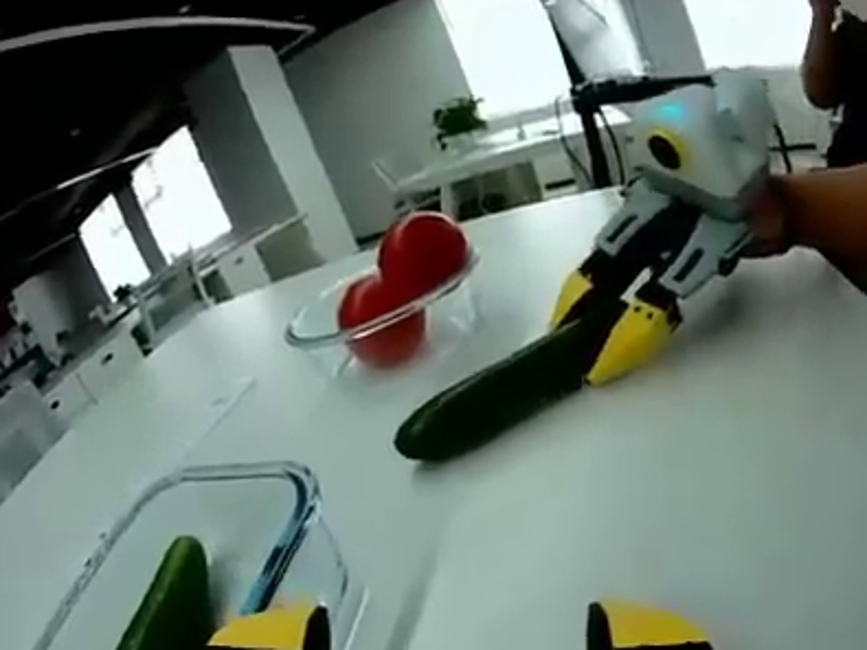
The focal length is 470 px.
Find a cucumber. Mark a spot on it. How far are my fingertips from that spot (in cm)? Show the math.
Where the fingertips would meet: pixel (446, 557), depth ≈ 12.4 cm
Cucumber: pixel (545, 372), depth ≈ 25.2 cm
Forward = object depth − fingertip depth = 25.2 − 12.4 = 12.8 cm
Right of the fingertips ≈ 5.2 cm
Down from the fingertips ≈ -5.4 cm
Straight-line distance = √(forward² + right² + down²) = √(12.8² + 5.2² + (-5.4)²) = 14.8 cm
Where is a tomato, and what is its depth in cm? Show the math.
Position in the image: (424, 251)
Edges: (401, 223), (443, 285)
Span in the image = √((443 − 401)² + (285 − 223)²) = 75 px
Real span ≈ 5.5 cm
Depth = focal length × real span / span in the image = 470 × 5.5 / 75 = 34.5 cm
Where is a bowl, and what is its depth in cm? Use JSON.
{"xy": [312, 339], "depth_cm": 31.2}
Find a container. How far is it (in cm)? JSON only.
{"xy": [253, 514], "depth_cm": 27.2}
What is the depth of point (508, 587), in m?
0.17
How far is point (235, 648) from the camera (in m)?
0.08
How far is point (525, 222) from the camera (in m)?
0.62
